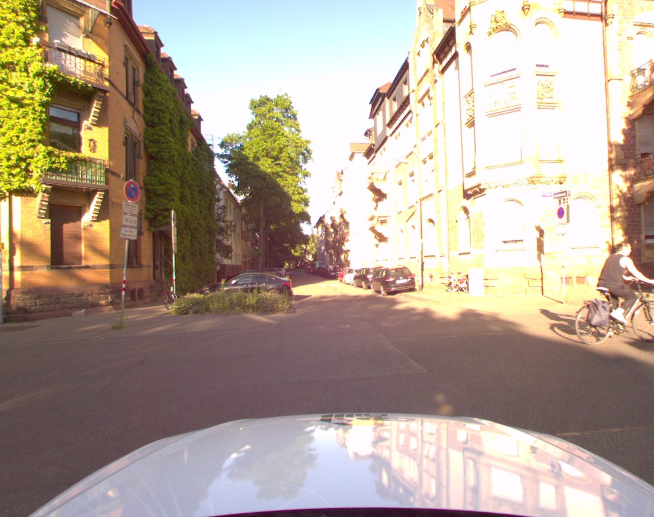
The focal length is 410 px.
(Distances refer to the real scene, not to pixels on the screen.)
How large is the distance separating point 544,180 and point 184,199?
19.9 meters

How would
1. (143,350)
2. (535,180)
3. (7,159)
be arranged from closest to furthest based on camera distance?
(143,350)
(7,159)
(535,180)

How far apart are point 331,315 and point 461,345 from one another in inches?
260

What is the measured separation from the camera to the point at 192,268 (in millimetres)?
27876

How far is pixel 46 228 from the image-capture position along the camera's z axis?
14042 millimetres

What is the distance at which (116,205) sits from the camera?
53.3 ft

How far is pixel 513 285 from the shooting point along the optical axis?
16.4 meters

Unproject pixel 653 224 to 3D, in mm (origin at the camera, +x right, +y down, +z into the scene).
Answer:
(13854, -1418, 16679)

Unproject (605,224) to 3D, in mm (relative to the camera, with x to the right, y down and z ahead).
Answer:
(11568, -1372, 16425)

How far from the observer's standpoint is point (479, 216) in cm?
1773

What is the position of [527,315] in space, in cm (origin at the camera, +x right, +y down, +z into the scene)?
(522, 145, 1039)

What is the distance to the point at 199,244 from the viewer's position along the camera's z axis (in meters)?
30.8

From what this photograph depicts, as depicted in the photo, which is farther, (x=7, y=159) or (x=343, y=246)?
(x=343, y=246)

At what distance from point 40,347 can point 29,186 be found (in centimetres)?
689

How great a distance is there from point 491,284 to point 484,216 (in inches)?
116

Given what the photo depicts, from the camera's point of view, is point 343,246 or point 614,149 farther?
point 343,246

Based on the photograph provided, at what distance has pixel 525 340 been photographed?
7.10 m

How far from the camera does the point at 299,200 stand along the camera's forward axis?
121 feet

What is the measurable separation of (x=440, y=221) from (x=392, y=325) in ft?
44.6

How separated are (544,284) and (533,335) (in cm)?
971

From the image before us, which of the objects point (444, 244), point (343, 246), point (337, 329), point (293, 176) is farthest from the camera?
point (343, 246)

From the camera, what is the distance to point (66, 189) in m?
14.4

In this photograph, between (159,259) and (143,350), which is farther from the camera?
(159,259)
